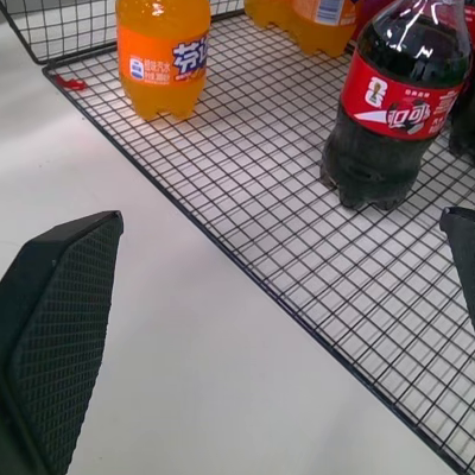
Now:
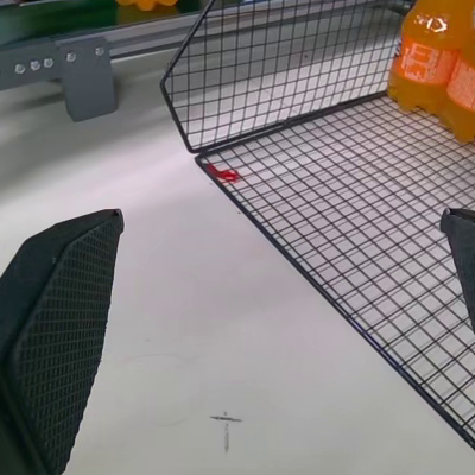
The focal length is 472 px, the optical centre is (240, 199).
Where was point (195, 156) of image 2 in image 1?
[42, 67]
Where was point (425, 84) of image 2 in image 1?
[274, 0]
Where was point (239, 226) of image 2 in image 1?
[80, 131]
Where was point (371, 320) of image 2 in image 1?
[196, 206]
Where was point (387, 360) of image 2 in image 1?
[207, 238]
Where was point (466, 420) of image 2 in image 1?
[267, 280]
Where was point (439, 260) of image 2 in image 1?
[268, 155]
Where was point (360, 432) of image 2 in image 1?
[172, 295]
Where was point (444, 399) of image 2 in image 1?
[252, 265]
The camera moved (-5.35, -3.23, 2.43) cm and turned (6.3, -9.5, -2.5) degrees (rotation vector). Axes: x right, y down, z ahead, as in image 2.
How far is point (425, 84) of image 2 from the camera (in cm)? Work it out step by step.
Same point in image 1: (274, 0)
Lens distortion: small
Corrected for the turn = (274, 0) rotated by (-6.3, 9.5, 2.5) degrees = (359, 58)
Disparity in x = 359 - 425 = -66 px
Pixels from centre = 359 - 240 = 119 px
Depth = (focal length · move right - pixels from centre · move ahead) / disparity = (472 · (-5.35) - 119 · 2.43) / (-66) = (-2525.2 - 289.17) / (-66) = -2814.37 / (-66) = 42.6 cm
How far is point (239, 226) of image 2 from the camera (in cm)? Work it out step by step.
Same point in image 1: (80, 131)
Lens distortion: small
Corrected for the turn = (80, 131) rotated by (-6.3, 9.5, 2.5) degrees = (166, 180)
Disparity in x = 166 - 239 = -73 px
Pixels from centre = 166 - 240 = -74 px
Depth = (focal length · move right - pixels from centre · move ahead) / disparity = (472 · (-5.35) - (-74) · 2.43) / (-73) = (-2525.2 - (-179.82)) / (-73) = -2345.38 / (-73) = 32.1 cm
